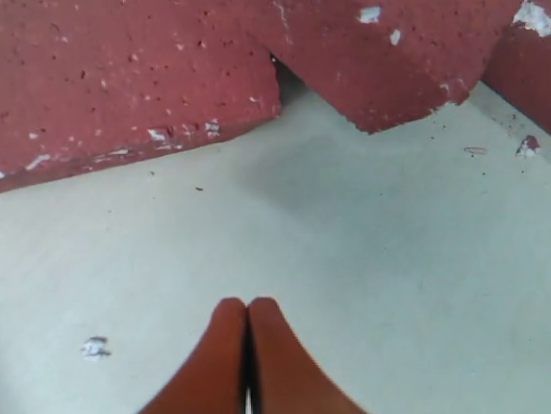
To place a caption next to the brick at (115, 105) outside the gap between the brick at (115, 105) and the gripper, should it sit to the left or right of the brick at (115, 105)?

left

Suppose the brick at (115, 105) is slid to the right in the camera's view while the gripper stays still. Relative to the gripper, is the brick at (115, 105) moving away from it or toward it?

toward it

